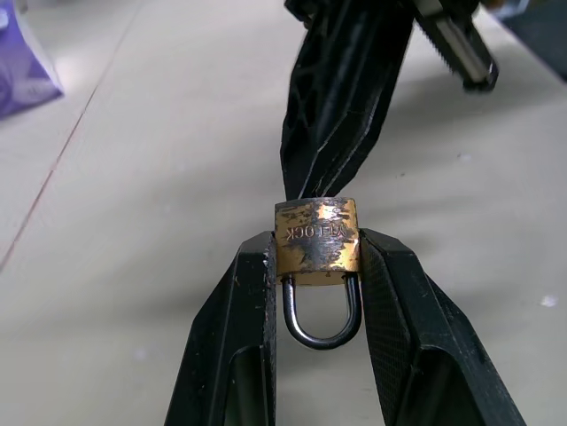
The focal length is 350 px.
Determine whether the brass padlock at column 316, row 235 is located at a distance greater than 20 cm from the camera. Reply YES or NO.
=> NO
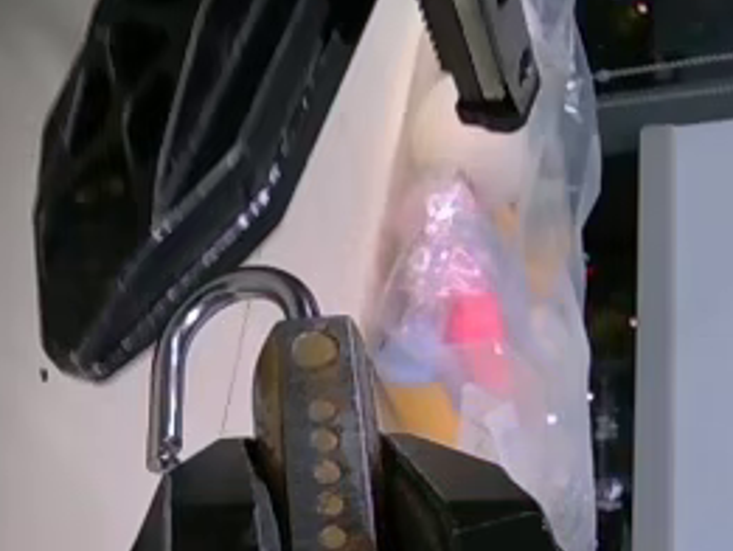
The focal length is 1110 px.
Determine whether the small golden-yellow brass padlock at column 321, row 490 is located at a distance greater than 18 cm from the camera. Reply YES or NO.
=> NO
